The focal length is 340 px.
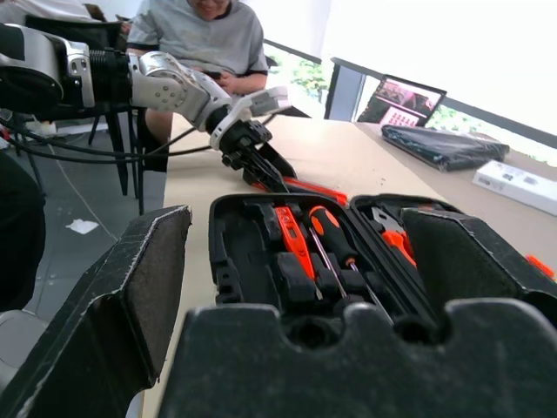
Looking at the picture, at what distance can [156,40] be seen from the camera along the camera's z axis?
45.21 inches

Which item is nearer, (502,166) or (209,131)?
(209,131)

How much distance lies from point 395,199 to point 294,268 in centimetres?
18.9

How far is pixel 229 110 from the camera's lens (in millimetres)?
423

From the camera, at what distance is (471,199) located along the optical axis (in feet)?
1.676

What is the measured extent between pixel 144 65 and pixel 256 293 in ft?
0.926

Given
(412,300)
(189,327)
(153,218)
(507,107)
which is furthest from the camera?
(507,107)

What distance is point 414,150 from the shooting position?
0.629 meters

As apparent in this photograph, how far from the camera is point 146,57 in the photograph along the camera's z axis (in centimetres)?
38.6

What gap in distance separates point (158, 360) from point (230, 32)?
1.299 meters

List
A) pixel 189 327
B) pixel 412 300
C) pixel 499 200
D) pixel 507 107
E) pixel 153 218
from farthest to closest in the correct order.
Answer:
pixel 507 107
pixel 499 200
pixel 412 300
pixel 153 218
pixel 189 327

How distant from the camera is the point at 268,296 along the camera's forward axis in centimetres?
25.8

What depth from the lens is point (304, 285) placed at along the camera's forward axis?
0.255 metres

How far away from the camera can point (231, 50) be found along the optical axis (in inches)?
48.16

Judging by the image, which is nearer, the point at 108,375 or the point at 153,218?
the point at 108,375

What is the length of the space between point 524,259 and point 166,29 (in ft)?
4.219

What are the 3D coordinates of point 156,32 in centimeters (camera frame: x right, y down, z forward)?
(-40.0, -57.7, 113.9)

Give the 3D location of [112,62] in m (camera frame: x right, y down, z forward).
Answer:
(-0.172, -0.151, 0.358)

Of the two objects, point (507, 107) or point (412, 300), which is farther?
point (507, 107)

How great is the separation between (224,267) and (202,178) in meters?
0.205

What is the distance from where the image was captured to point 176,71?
0.391 meters

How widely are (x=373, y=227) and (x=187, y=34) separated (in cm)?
107.4

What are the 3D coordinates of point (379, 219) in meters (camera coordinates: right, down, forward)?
(0.108, 0.013, 0.358)
